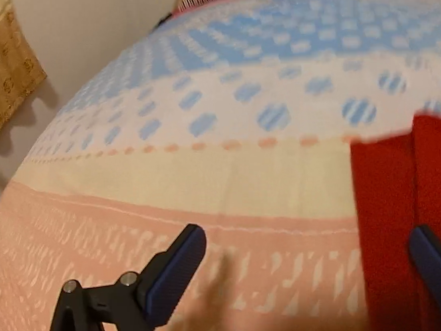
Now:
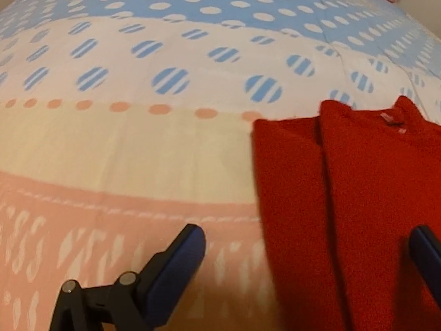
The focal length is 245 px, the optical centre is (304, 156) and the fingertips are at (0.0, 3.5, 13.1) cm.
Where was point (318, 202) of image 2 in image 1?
[410, 210]
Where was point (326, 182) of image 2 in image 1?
[417, 191]
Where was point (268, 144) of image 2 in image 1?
[364, 161]
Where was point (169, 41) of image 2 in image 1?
[266, 82]
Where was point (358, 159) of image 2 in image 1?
out of view
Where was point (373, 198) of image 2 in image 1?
out of view
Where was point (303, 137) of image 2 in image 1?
[397, 150]
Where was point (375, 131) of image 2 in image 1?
out of view
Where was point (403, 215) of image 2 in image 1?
out of view
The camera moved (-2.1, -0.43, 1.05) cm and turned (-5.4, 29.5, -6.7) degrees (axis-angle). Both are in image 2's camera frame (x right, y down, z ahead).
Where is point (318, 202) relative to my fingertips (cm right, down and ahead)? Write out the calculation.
Same point in image 1: (410, 210)
Lens distortion: too large to triangulate
Estimated depth ≈ 13.1 cm
Right of the camera = (x − centre x) × depth ÷ focal length = (318 − 304) × 13.1 ÷ 245 = 0.7 cm
Down from the camera = (y − centre y) × depth ÷ focal length = (202 − 156) × 13.1 ÷ 245 = 2.5 cm
Offset = (right, down, depth) − fingertips = (0.7, 2.5, 13.1) − (0.0, 3.5, 13.1) = (0.7, -1.0, 0.0) cm
Would the fingertips close on that exact spot? yes
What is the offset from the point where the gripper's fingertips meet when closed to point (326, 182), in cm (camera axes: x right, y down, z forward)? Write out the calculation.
Same point in image 1: (417, 191)
Lens distortion: too large to triangulate
Estimated depth ≈ 14.1 cm
Right of the camera = (x − centre x) × depth ÷ focal length = (326 − 304) × 14.1 ÷ 245 = 1.3 cm
Down from the camera = (y − centre y) × depth ÷ focal length = (182 − 156) × 14.1 ÷ 245 = 1.5 cm
Offset = (right, down, depth) − fingertips = (1.3, 1.5, 14.1) − (0.0, 3.5, 13.1) = (1.3, -2.0, 1.0) cm
Would the fingertips close on that exact spot? no
